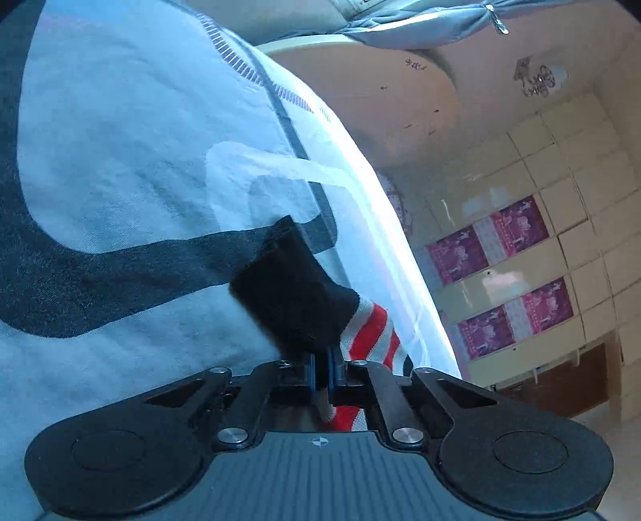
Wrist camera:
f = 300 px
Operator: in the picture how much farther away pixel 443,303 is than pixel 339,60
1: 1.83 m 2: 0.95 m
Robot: 1
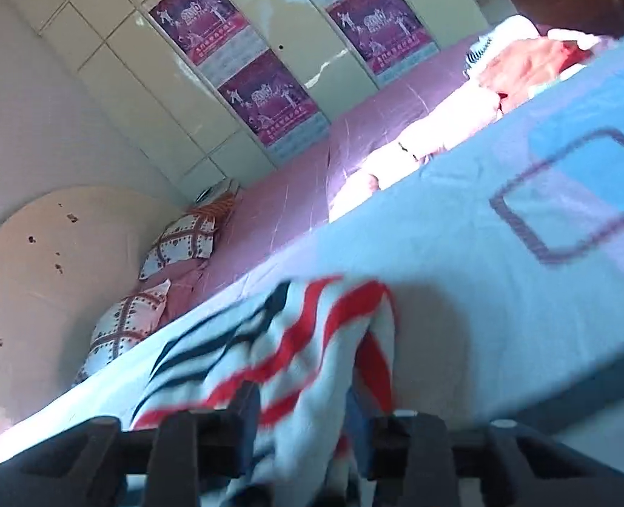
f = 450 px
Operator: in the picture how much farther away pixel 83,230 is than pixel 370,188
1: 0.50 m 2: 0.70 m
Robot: 2
